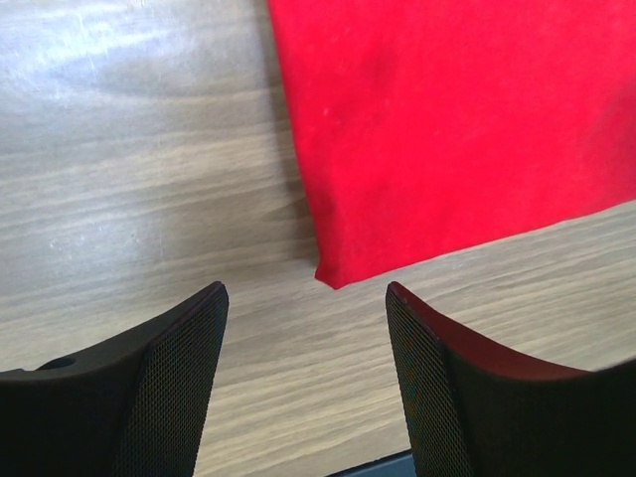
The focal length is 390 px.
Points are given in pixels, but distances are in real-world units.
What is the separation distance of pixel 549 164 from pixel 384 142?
9.5 cm

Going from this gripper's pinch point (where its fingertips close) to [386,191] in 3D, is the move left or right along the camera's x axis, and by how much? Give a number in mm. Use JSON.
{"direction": "right", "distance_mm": 37}

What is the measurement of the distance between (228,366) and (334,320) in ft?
0.197

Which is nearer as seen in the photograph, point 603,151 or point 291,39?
point 291,39

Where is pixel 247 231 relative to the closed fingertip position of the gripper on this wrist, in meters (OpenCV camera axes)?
(-0.027, -0.024, 0.029)

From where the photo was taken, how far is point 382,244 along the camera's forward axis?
0.194 meters

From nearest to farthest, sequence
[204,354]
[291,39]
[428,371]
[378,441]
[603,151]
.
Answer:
1. [428,371]
2. [204,354]
3. [291,39]
4. [603,151]
5. [378,441]

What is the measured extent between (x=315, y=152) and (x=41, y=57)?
0.105m

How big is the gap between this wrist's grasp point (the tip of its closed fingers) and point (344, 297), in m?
0.059

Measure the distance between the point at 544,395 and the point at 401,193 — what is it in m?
0.148

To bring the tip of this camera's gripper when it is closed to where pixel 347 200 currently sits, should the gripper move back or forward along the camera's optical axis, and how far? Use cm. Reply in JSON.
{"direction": "forward", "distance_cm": 3.0}

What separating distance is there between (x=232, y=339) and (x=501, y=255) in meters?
0.156

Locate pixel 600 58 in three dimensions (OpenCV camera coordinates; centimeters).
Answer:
(13.6, -9.0, 18.8)

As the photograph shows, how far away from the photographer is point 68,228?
0.158 metres

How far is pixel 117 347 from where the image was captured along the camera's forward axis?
86mm

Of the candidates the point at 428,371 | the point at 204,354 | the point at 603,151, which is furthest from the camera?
the point at 603,151

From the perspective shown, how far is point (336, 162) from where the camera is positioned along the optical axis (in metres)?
0.172

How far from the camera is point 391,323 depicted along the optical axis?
145 millimetres

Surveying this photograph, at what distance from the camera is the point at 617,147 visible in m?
0.210

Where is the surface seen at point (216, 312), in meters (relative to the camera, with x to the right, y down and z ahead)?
(-0.036, 0.024, 0.135)

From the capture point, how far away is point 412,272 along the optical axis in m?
0.211

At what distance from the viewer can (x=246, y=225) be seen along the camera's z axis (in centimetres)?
17.7

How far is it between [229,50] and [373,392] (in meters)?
0.197

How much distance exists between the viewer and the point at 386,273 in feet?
0.677

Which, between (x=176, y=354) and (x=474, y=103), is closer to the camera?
(x=176, y=354)

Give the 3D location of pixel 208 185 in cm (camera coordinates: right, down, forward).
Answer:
(-4.8, -2.5, 16.6)

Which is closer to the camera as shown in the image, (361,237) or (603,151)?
(361,237)
